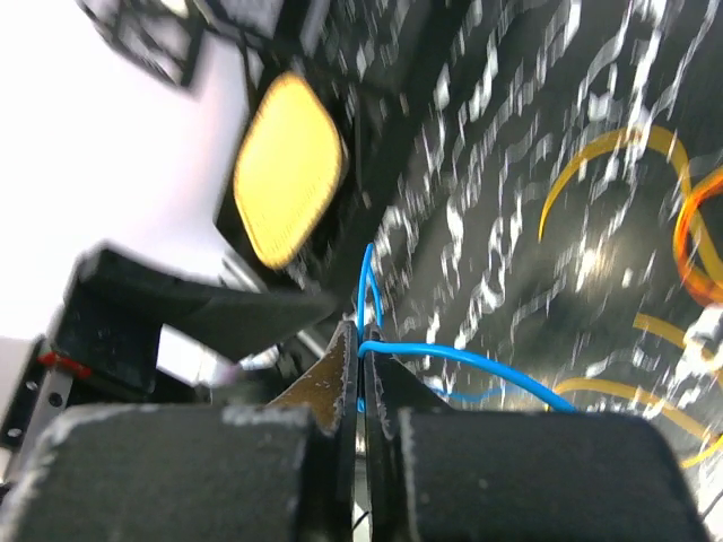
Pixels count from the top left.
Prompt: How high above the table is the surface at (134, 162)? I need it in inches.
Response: 6.7 inches

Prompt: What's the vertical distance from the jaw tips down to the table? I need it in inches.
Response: 10.2 inches

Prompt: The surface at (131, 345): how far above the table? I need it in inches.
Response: 11.6 inches

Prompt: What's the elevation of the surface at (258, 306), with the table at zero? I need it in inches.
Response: 9.4 inches

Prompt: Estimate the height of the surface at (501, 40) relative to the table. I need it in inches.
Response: 0.0 inches

